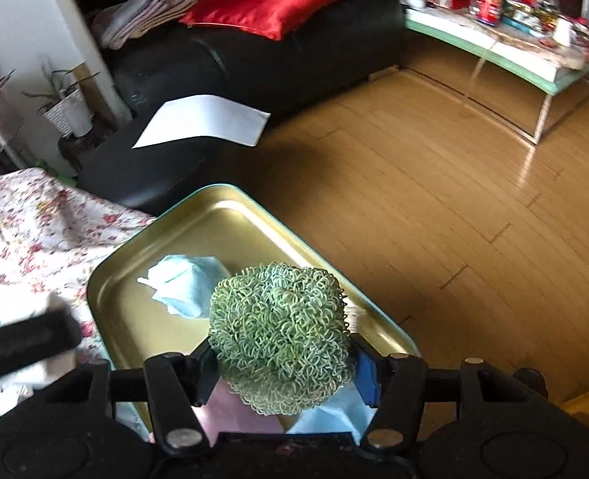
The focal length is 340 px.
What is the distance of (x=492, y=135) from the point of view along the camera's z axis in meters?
0.886

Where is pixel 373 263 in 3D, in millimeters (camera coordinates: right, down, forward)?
(163, 48, 699)

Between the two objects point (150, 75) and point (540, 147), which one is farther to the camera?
point (540, 147)

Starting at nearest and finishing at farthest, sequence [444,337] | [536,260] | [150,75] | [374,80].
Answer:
[444,337]
[536,260]
[150,75]
[374,80]

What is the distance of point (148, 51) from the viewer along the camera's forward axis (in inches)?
33.12

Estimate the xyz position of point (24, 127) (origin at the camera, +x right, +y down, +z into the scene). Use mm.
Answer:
(-836, -365, 779)

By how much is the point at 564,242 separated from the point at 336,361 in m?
0.831

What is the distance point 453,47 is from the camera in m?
1.223

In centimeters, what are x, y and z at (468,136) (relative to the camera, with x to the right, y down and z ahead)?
(51.8, -31.3, 89.7)

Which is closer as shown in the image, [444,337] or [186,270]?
[186,270]

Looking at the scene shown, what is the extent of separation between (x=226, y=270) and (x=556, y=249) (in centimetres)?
75.4

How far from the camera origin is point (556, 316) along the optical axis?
1.792ft

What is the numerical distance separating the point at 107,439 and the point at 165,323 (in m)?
0.253

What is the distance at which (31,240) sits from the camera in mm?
380

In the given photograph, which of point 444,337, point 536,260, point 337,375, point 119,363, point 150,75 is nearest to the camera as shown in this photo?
point 337,375

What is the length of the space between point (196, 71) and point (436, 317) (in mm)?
780

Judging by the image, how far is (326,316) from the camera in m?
0.114

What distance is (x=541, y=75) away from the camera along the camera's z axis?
2.220 ft

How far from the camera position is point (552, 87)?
2.197ft

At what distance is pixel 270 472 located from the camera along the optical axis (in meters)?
0.051

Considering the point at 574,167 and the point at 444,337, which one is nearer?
the point at 444,337

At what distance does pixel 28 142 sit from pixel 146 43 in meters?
0.494

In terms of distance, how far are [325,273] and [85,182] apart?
2.113ft
